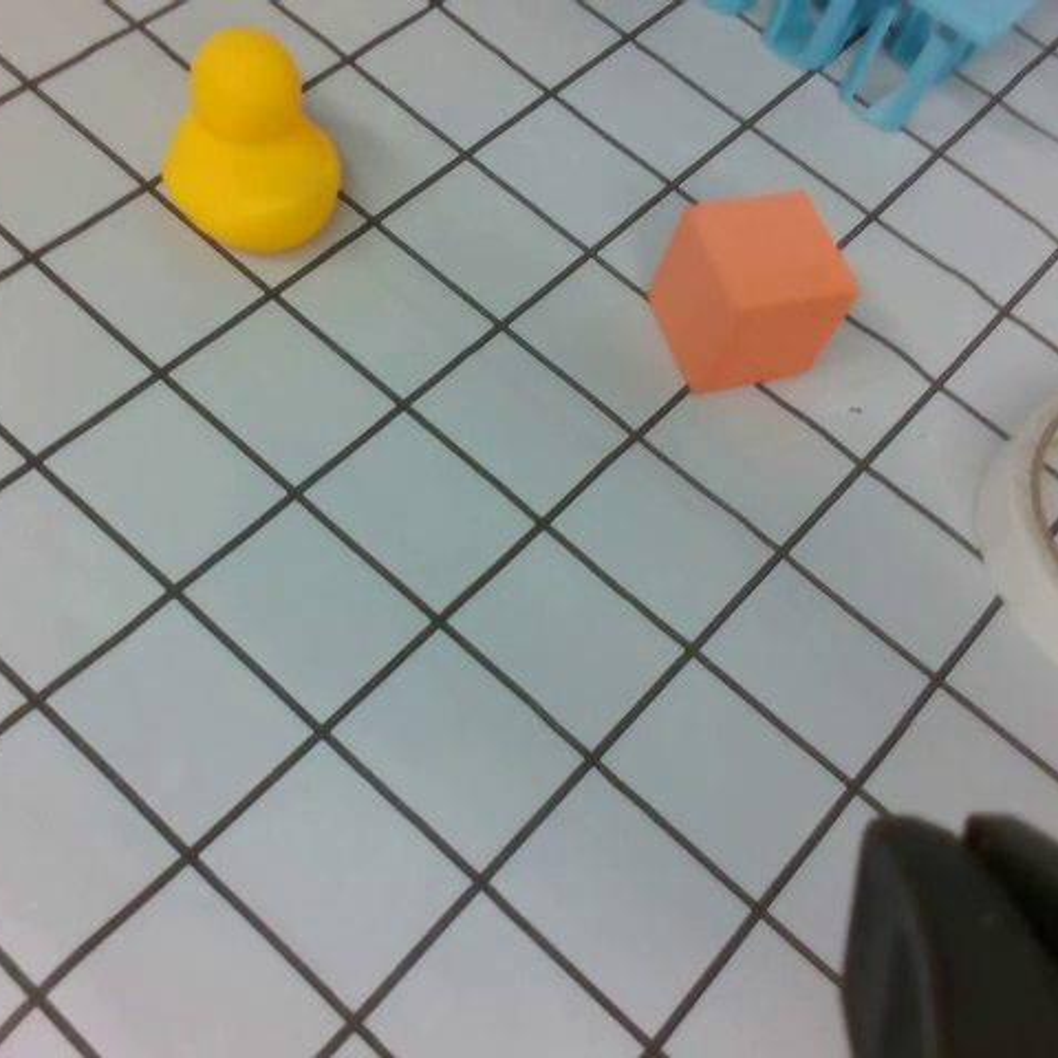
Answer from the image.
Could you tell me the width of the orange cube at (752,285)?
5.4 centimetres.
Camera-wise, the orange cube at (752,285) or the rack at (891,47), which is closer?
The orange cube.
